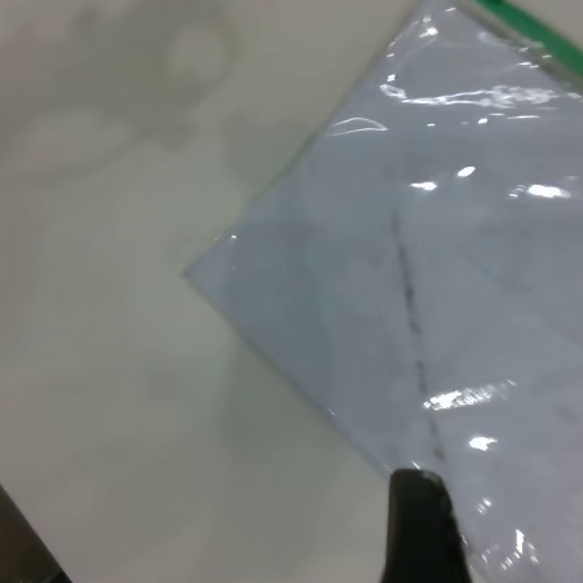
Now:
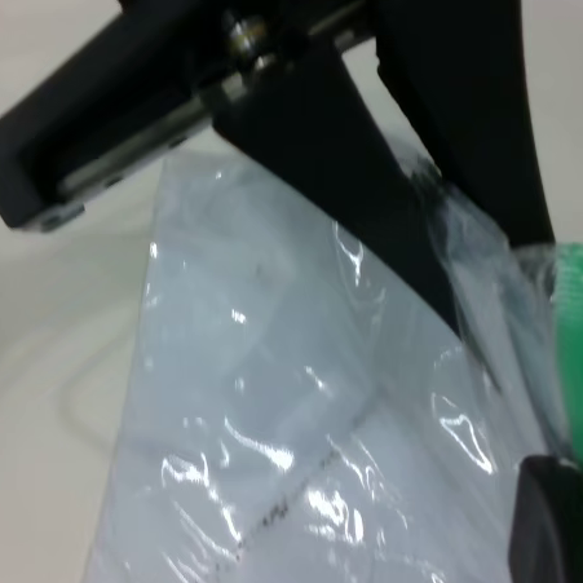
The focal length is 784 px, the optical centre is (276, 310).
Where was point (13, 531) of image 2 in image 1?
[161, 250]
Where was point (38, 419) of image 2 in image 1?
[143, 190]
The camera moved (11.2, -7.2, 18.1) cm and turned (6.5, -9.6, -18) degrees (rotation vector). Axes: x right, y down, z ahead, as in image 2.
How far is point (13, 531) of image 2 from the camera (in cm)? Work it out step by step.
In image 1: (161, 250)
Lens distortion: small
Corrected for the turn = (161, 250) rotated by (-6.5, 9.6, 18) degrees = (301, 326)
Parallax in x = 301 − 13 = 288 px
Pixels from centre = 301 − 276 = 25 px
Depth = (focal length × move right − pixels from centre × move ahead) ÷ parallax = (784 × 11.2 − 25 × 18.1) ÷ 288 = (8780.8 − 452.5) ÷ 288 = 8328.3 ÷ 288 = 28.9 cm
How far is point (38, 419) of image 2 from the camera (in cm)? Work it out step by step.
In image 1: (143, 190)
Lens distortion: small
Corrected for the turn = (143, 190) rotated by (-6.5, 9.6, 18) degrees = (303, 265)
Parallax in x = 303 − 38 = 265 px
Pixels from centre = 303 − 276 = 27 px
Depth = (focal length × move right − pixels from centre × move ahead) ÷ parallax = (784 × 11.2 − 27 × 18.1) ÷ 265 = (8780.8 − 488.7) ÷ 265 = 8292.1 ÷ 265 = 31.3 cm
